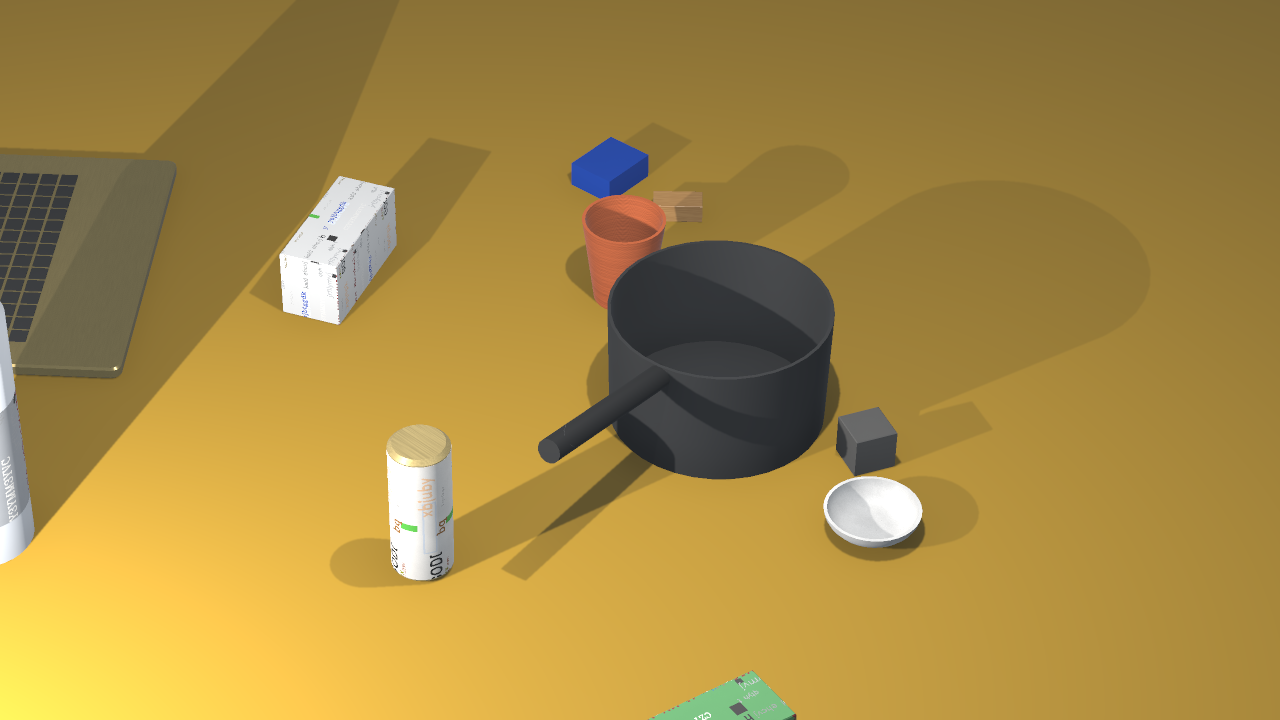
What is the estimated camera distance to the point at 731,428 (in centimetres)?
269.0

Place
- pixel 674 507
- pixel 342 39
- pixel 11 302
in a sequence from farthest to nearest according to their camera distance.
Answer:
pixel 342 39
pixel 11 302
pixel 674 507

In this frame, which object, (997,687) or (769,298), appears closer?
(997,687)

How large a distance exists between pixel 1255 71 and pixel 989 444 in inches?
27.39

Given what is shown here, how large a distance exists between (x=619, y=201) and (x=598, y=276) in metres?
0.075

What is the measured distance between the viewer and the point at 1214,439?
278.3 cm

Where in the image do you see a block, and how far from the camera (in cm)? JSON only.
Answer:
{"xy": [610, 169], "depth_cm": 304.9}

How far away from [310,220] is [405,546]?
43.6 centimetres

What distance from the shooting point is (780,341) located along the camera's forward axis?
9.345 feet

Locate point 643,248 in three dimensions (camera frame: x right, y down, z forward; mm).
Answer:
(3, -102, 2859)

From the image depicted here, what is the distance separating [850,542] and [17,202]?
913 mm

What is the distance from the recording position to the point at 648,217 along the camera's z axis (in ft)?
9.541

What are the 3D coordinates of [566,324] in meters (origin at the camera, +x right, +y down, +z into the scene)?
(-0.068, -0.033, 2.896)

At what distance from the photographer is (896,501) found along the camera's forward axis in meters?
2.694

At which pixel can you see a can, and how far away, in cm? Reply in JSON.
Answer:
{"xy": [420, 502], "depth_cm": 255.8}

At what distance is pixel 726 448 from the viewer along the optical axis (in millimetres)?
2705

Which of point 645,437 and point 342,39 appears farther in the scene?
point 342,39

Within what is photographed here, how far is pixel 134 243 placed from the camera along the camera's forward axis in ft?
9.720

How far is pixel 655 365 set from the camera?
266.8 centimetres
